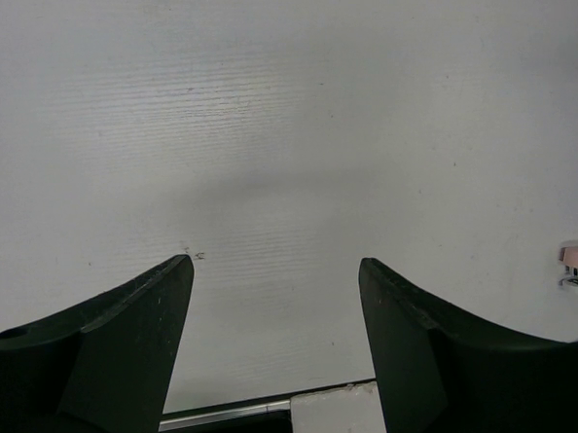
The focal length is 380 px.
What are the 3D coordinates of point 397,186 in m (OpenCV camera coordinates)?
(0.093, -0.026, 0.325)

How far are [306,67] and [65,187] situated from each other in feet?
0.671

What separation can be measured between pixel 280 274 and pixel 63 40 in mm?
238

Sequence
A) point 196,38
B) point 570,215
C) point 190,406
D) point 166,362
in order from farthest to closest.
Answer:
1. point 570,215
2. point 190,406
3. point 196,38
4. point 166,362

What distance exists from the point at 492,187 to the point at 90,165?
33.7cm

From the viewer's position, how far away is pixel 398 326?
99mm

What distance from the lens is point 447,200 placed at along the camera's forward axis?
0.335 meters

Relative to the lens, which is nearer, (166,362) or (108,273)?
(166,362)

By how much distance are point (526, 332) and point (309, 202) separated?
0.259 m

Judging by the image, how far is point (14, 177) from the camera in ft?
0.909

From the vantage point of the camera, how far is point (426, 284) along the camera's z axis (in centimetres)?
34.5

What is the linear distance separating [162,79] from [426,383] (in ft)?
0.902

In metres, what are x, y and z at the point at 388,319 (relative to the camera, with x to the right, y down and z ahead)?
(0.028, 0.029, 0.108)

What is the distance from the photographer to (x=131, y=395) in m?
0.094

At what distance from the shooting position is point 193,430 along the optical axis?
333 mm

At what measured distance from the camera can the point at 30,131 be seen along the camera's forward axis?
0.274 metres

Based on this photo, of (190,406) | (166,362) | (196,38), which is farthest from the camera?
(190,406)

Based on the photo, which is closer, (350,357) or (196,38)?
(196,38)

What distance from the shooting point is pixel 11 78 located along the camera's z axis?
0.876ft

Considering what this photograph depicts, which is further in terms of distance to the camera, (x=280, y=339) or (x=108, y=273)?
(x=280, y=339)

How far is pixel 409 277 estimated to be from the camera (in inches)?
13.42

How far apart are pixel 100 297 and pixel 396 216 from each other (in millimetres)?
272

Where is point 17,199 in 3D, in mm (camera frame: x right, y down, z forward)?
(-202, -12, 280)
